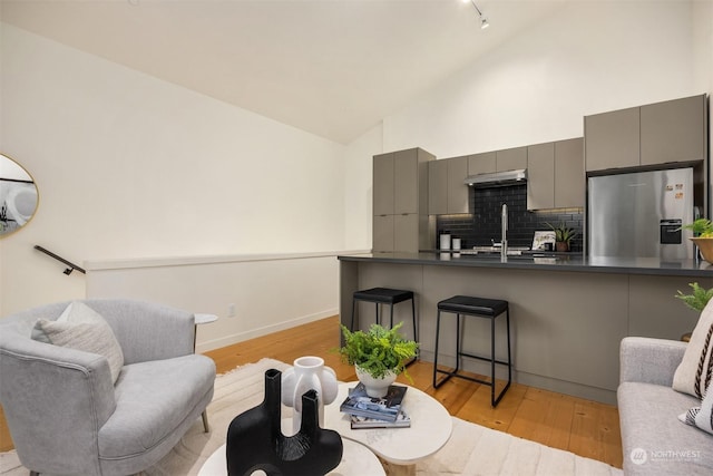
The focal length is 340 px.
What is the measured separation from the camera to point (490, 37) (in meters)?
4.37

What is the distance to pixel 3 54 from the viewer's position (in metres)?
2.57

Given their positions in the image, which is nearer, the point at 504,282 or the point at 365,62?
the point at 504,282

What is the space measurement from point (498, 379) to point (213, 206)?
11.0 feet

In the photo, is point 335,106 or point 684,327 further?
point 335,106

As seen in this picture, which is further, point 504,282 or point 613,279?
point 504,282

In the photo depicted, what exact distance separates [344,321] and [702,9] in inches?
172

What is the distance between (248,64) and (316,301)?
2.93 metres

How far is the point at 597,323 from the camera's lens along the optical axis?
2172 mm

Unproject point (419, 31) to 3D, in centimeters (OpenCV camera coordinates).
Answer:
(72, -237, 386)

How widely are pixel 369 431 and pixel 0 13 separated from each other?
382 centimetres

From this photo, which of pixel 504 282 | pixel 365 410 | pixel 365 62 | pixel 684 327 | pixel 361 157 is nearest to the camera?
pixel 365 410

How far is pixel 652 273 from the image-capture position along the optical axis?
1710 mm

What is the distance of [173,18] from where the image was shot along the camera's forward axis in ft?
9.21

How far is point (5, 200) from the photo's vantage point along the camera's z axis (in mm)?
2600

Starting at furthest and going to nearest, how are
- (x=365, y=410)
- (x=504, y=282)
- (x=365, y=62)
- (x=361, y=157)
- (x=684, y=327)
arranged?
(x=361, y=157) → (x=365, y=62) → (x=504, y=282) → (x=684, y=327) → (x=365, y=410)

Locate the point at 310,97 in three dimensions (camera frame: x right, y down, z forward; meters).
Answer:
(-0.60, -1.83, 4.39)

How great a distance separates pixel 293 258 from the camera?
425 centimetres

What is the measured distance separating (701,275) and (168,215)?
4099 mm

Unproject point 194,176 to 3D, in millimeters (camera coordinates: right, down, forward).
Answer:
(-1790, -677, 3715)

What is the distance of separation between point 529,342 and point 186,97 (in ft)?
13.1

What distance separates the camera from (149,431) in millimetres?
1261

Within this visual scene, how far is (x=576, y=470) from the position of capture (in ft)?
5.08
